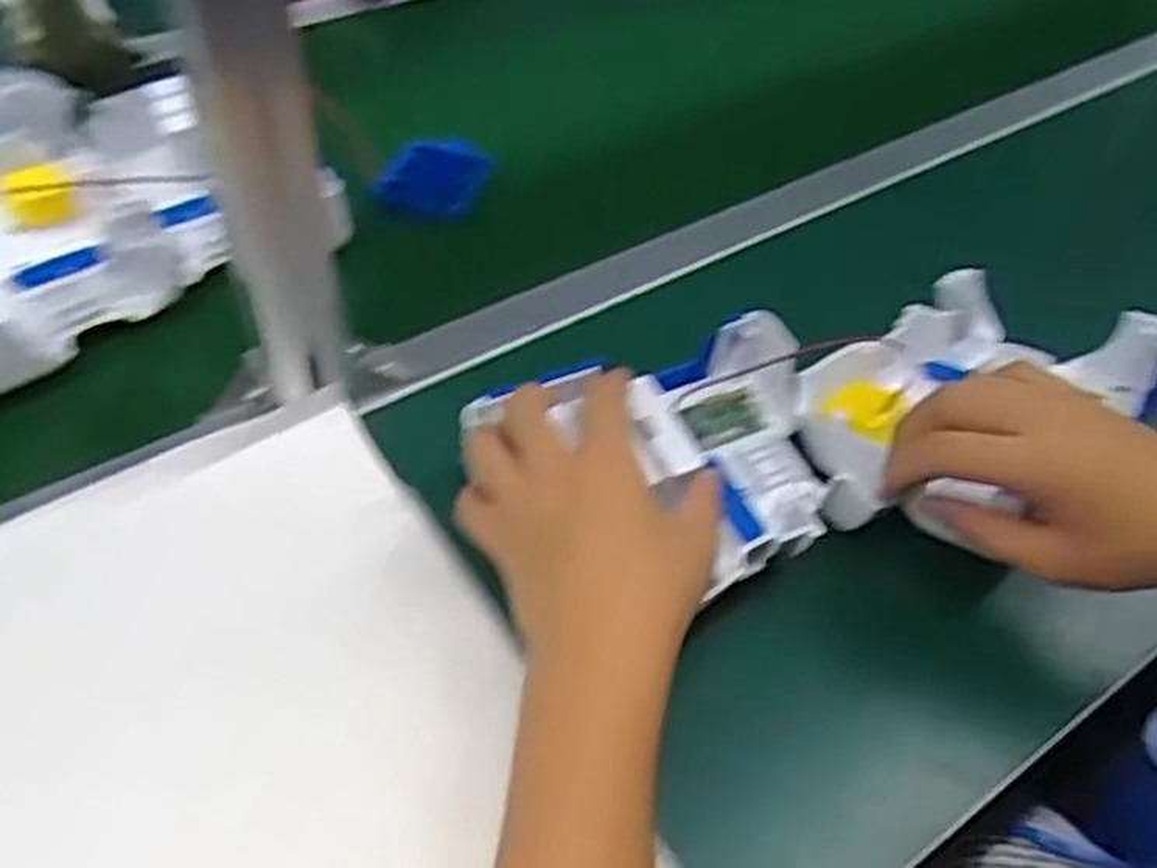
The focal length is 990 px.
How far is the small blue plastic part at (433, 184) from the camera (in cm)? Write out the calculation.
Edges: (375, 178), (491, 178)
Physical size ≈ 8.4 cm
Size in the image = 491 - 375 = 116 px
Depth = focal length × physical size / size in the image = 990 × 8.4 / 116 = 71.7 cm
